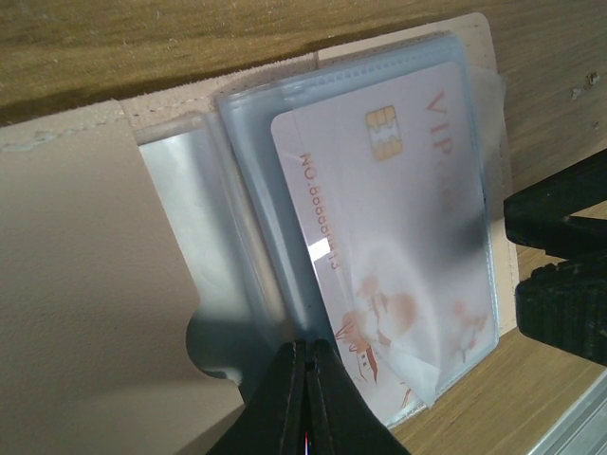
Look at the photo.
Q1. From the end effector's own viewpoint, up or down to point at the white VIP card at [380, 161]?
A1. Up

Q2. How far is the white VIP card displaced sideways from the gripper fingers?
A2. 1.8 centimeters right

Q3. How far from the tips of my gripper is the beige card holder at [100, 378]?
A3. About 4.7 centimeters

